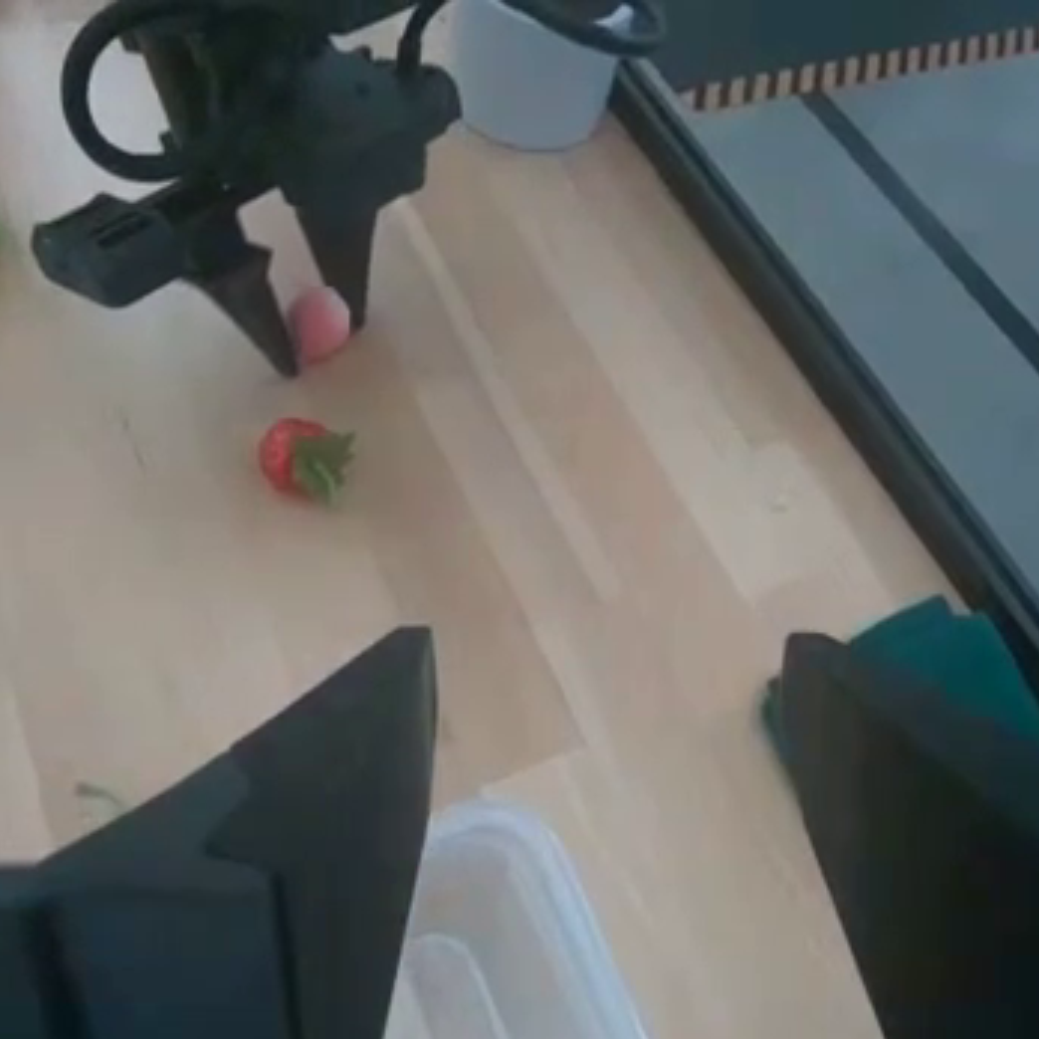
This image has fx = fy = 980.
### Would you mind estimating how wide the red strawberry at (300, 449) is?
3.5 cm

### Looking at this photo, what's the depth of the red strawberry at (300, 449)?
38.7 cm

